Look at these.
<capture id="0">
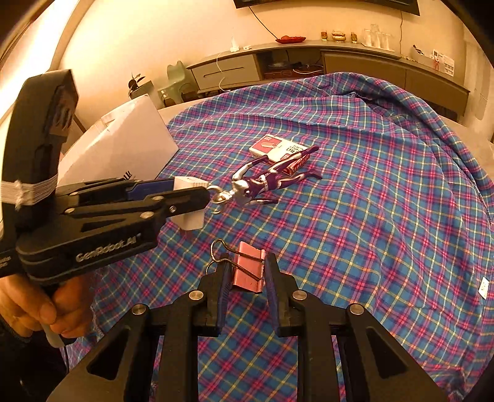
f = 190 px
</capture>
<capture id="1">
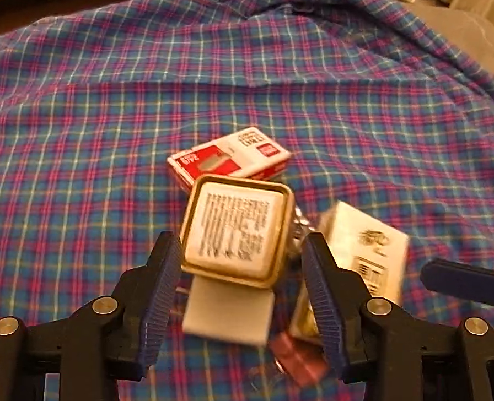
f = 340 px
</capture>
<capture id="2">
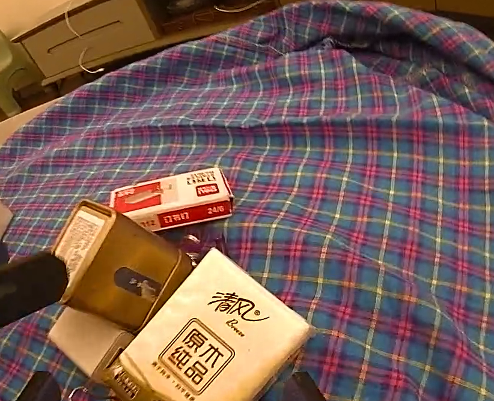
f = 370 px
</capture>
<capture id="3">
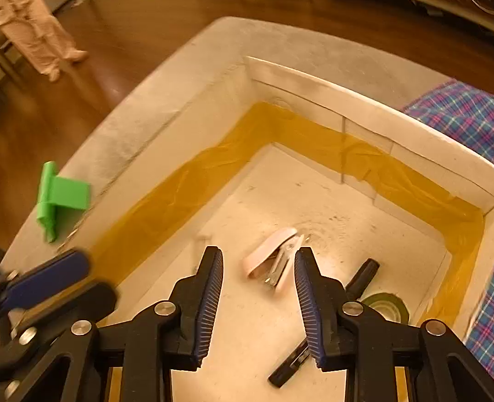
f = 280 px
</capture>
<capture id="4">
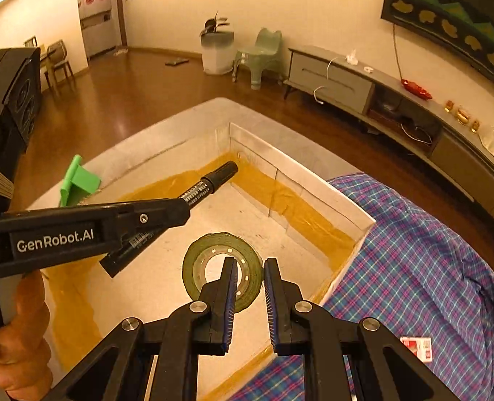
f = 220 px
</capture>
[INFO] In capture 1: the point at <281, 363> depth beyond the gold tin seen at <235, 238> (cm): 2.2
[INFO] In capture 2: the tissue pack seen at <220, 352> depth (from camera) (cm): 12.9
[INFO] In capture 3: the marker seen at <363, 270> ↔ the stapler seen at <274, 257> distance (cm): 7.7
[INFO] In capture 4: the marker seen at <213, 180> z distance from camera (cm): 17.7
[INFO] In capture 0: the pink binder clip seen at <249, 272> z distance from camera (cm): 11.9
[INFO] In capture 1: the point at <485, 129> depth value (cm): 26.7
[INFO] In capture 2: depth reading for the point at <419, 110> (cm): 22.4
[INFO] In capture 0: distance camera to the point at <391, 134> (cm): 17.0
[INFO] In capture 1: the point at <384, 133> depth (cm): 26.7
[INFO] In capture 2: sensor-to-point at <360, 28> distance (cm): 28.1
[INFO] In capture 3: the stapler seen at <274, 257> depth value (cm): 23.6
